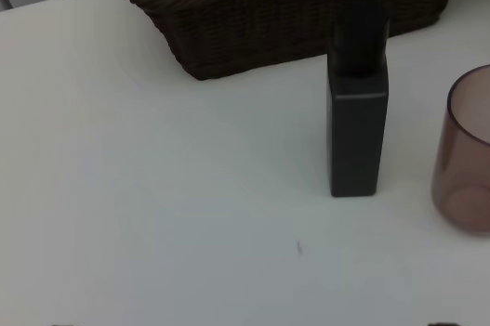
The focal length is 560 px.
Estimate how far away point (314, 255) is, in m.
0.400
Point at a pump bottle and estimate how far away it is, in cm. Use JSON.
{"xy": [359, 129], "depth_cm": 36.3}
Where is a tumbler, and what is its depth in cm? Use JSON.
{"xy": [484, 150], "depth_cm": 31.5}
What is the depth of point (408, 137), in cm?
45.2
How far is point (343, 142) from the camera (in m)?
0.375
